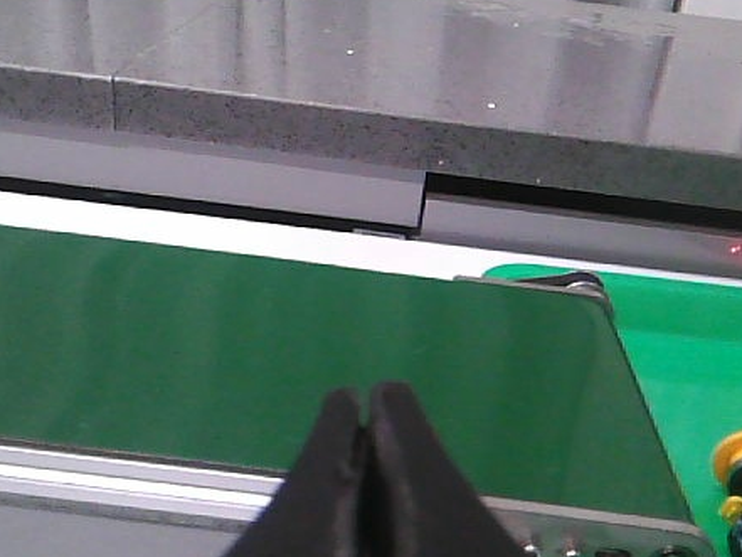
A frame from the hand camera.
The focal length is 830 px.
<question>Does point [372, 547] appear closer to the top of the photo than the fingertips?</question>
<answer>No.</answer>
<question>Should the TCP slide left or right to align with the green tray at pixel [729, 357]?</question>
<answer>Right.</answer>
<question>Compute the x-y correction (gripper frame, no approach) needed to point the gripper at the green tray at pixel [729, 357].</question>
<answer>210 mm to the right and 177 mm down.</answer>
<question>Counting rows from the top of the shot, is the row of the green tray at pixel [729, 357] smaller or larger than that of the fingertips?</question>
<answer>Smaller.</answer>
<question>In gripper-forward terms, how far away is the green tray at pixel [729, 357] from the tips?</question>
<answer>~340 mm.</answer>
